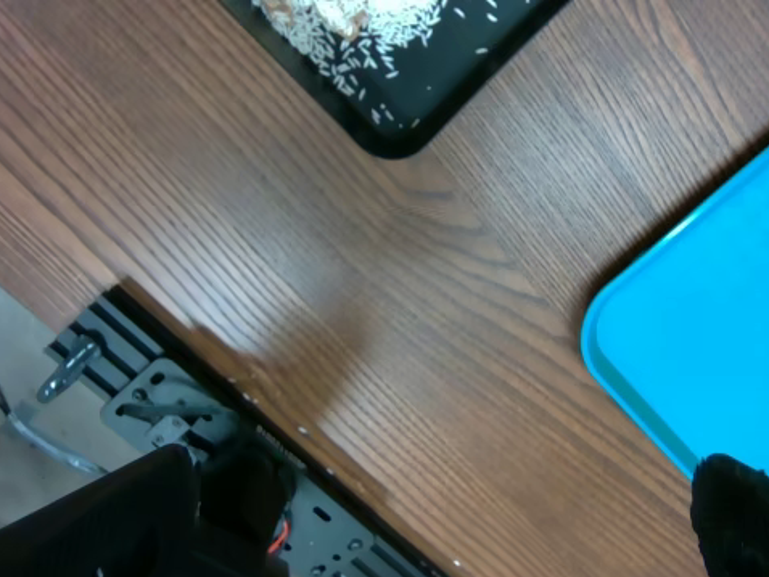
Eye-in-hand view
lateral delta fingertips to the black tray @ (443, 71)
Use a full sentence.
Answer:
The sideways correction needed to align the end effector with the black tray is 0.3 centimeters left.
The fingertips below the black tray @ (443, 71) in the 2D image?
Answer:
Yes.
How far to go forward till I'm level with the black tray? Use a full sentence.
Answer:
The forward offset of the black tray from the gripper's fingertips along the gripper's pointing direction is 25.7 centimeters.
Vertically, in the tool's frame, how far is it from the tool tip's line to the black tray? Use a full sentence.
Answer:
Aligning the fingers with the black tray, as seen in the wrist camera, takes a vertical move of 5.4 centimeters up.
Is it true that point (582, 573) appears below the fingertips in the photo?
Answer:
Yes.
